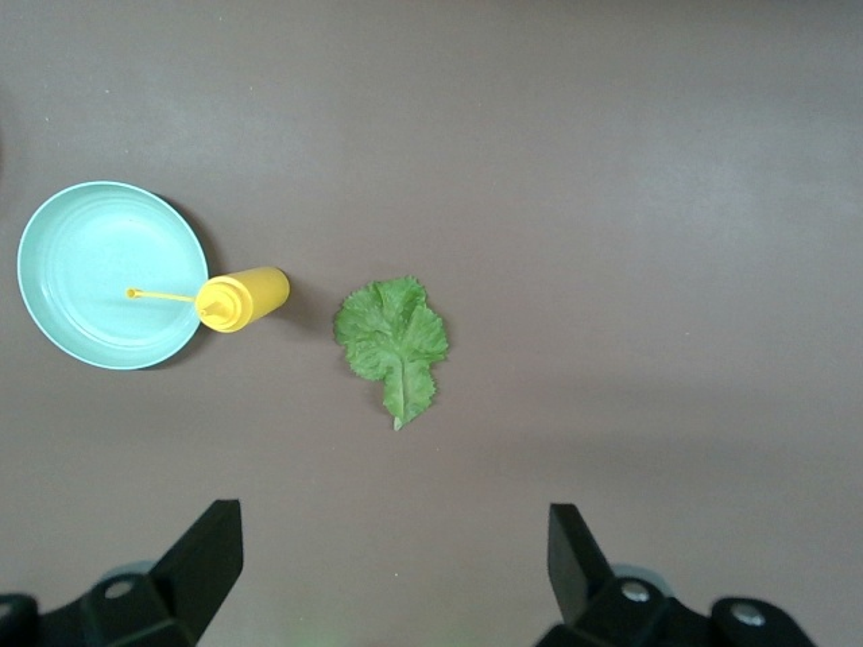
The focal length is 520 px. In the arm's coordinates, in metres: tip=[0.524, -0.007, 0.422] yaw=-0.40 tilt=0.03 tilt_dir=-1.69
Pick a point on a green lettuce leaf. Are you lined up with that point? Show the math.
Green lettuce leaf: pixel (391, 333)
Spot straight below the gripper: (418, 326)
Offset right in the picture ≈ -0.030 m
Offset up in the picture ≈ -0.007 m
Picture right, in the arm's axes = (cos(yaw), sin(yaw)) = (cos(-0.40), sin(-0.40)) = (0.921, -0.389)
Picture up, in the arm's axes = (-sin(yaw), cos(yaw)) = (0.389, 0.921)
Move = offset right * picture right + offset up * picture up = -0.030 * (0.921, -0.389) + (-0.007) * (0.389, 0.921) = (-0.030, 0.005) m
Goal = tip + move = (0.524, -0.007) + (-0.030, 0.005) = (0.494, -0.002) m
Distance to move = sqrt((-0.030)^2 + 0.005^2) = 0.030 m
Lined up (within 0.02 m)? 0.030 >= 0.02, so no
